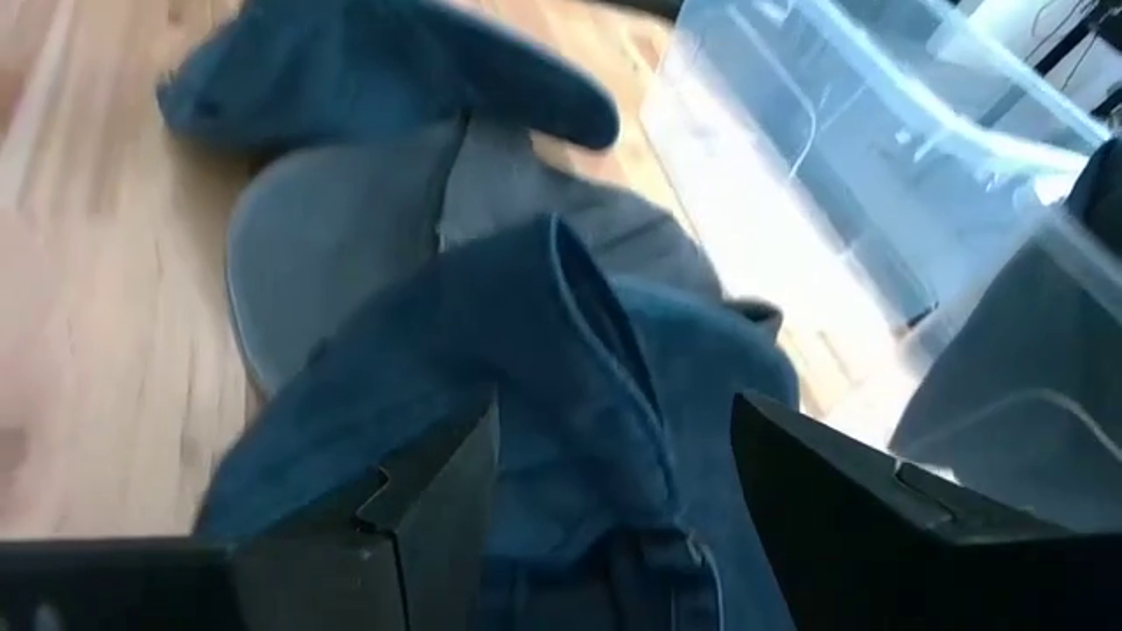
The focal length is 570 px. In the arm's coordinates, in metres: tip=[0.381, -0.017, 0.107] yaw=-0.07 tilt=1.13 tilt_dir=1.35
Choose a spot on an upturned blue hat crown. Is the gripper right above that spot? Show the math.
Upturned blue hat crown: pixel (561, 386)
Where the gripper would land: (515, 566)
Offset right in the picture ≈ -0.003 m
Offset up in the picture ≈ 0.029 m
Picture right, in the arm's axes = (cos(yaw), sin(yaw)) = (cos(-0.07), sin(-0.07)) = (0.998, -0.070)
Picture up, in the arm's axes = (-sin(yaw), cos(yaw)) = (0.070, 0.998)
Move = offset right × picture right + offset up × picture up = -0.003 × (0.998, -0.070) + 0.029 × (0.070, 0.998) = (-0.001, 0.029) m
New position = tip + move = (0.381, -0.017) + (-0.001, 0.029) = (0.380, 0.012) m
Distance to move = √((-0.001)² + 0.029²) = 0.029 m
Lined up (within 0.02 m)? 0.029 ≥ 0.02, so no
